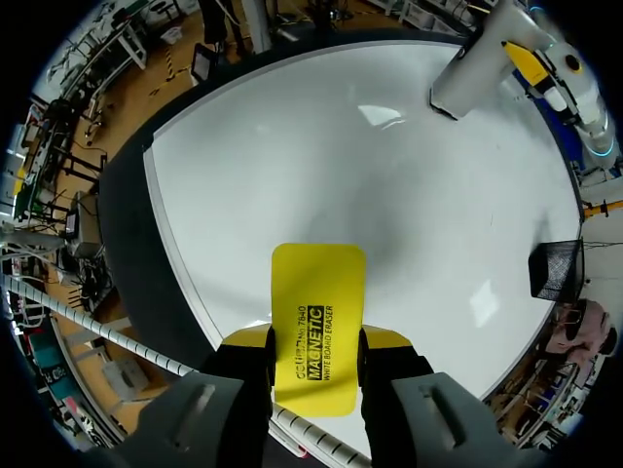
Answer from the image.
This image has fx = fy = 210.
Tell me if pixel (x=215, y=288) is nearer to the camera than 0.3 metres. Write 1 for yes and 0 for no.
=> 1
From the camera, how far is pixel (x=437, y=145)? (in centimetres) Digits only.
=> 19.0
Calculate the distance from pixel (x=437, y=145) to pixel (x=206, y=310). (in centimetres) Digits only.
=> 30.7
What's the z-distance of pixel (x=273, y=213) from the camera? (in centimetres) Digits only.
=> 18.2
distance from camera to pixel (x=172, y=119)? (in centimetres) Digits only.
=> 18.9
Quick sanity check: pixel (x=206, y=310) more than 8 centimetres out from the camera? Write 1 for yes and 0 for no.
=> 1
